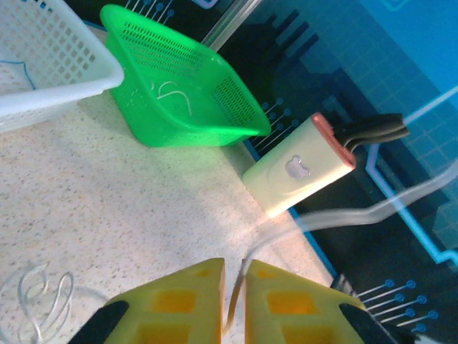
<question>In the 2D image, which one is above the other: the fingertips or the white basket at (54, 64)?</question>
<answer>The white basket at (54, 64).</answer>
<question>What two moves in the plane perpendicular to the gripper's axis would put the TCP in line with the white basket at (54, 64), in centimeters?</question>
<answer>Left: 22.9cm / up: 3.5cm.</answer>
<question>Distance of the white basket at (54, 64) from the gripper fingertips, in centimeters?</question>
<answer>38.1cm.</answer>
